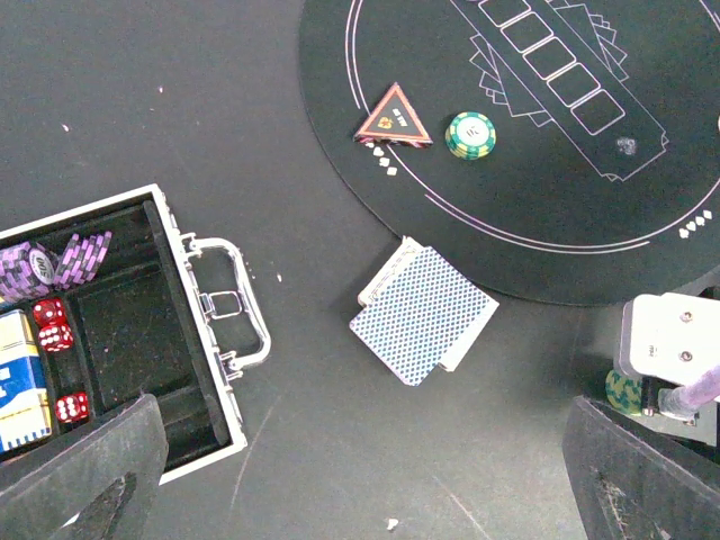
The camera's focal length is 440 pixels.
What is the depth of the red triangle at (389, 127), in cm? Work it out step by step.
Physical size ≈ 5.1 cm
Edges: (365, 142), (414, 113)
Apparent size = √((414 − 365)² + (142 − 113)²) = 57 px
Depth = focal length × physical size ÷ apparent size = 440 × 5.1 ÷ 57 = 39.4 cm
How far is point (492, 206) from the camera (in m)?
0.38
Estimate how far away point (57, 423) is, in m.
0.30
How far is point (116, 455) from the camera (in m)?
0.08
